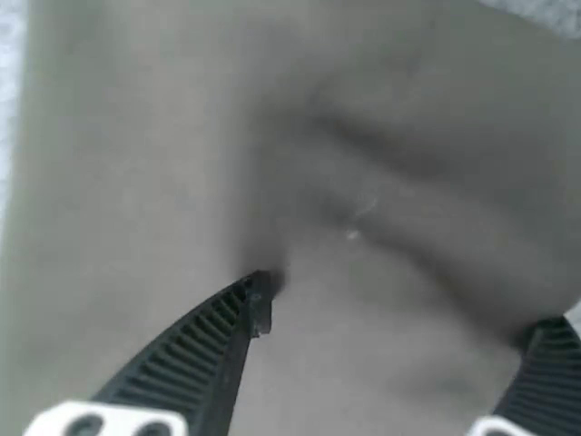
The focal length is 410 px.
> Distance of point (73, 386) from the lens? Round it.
0.15m.
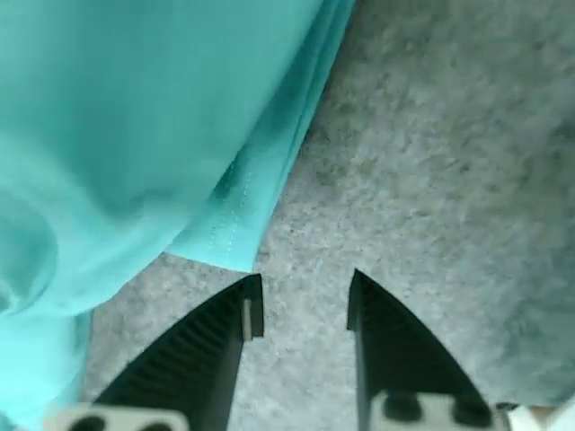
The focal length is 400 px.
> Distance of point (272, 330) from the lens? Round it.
0.17m.
